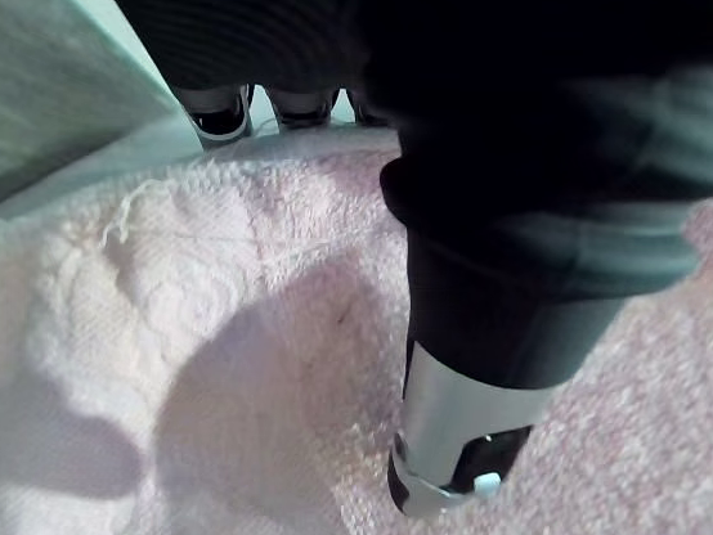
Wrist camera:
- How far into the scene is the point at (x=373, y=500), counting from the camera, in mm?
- 111 mm.
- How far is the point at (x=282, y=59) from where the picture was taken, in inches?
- 3.1 in.
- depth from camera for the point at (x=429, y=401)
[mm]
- 68 mm.
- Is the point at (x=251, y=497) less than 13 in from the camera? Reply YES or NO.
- YES.
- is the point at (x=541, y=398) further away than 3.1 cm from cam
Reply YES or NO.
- YES.
